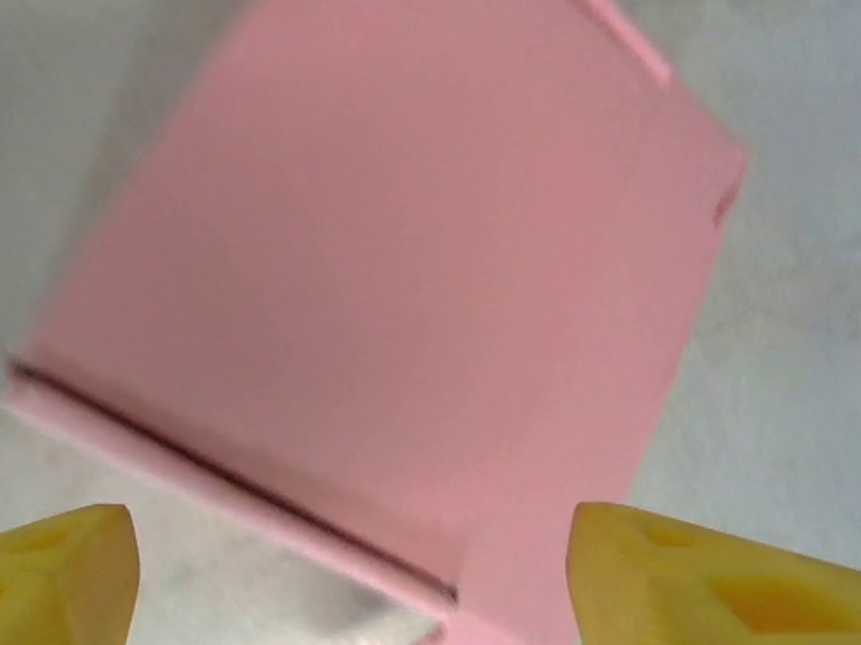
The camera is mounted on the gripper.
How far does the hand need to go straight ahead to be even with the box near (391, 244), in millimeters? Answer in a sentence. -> Only counting the approach direction, the box near (391, 244) is forward of the fingertip plane by 67 mm.
